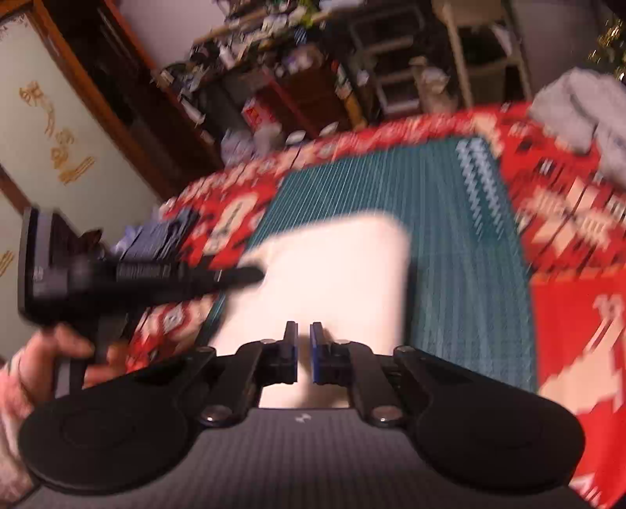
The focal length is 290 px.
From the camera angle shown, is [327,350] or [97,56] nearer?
[327,350]

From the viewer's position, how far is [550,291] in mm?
148

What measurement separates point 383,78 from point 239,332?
177.4 cm

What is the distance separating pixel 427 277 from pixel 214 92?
2.407 meters

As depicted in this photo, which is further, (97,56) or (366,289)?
(97,56)

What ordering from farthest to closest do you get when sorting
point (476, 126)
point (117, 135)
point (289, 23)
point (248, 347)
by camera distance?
point (117, 135)
point (289, 23)
point (476, 126)
point (248, 347)

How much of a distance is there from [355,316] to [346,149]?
0.333 m

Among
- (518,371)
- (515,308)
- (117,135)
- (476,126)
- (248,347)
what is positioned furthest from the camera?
(117,135)

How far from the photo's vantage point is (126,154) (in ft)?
4.743

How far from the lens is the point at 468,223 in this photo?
0.224m

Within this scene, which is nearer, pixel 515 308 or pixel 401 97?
pixel 515 308

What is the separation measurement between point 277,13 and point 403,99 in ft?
3.027

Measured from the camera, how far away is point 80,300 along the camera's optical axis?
0.131 m

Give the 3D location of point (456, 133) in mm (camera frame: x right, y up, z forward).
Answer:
(213, 171, 334)

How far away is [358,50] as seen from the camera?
1364 millimetres

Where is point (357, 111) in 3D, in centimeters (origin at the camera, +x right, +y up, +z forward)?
(31.9, 84.0, 150.5)

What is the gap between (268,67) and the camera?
4.864 feet

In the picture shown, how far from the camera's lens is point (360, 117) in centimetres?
152.2

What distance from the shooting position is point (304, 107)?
1578 mm

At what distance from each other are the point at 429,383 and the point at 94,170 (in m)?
1.792

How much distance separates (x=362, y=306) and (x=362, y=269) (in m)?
0.023

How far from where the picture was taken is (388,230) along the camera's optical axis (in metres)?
0.170

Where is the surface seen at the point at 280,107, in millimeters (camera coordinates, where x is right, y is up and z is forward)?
(-132, 948, 1667)
